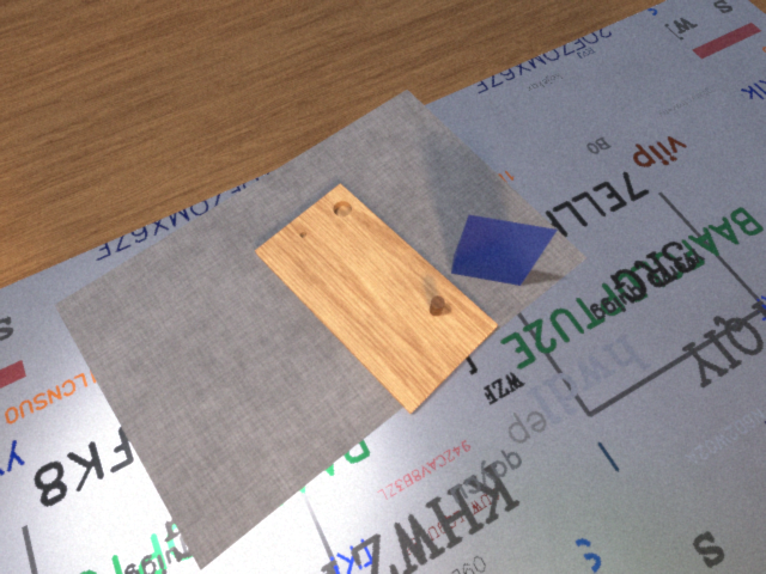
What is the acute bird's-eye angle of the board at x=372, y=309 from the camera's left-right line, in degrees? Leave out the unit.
46
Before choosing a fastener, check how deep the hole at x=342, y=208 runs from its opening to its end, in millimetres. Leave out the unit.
8
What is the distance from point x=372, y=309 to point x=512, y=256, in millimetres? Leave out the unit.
114
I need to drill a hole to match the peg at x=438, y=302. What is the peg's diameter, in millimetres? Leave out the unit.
10
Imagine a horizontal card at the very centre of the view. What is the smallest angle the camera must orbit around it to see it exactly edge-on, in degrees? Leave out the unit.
67
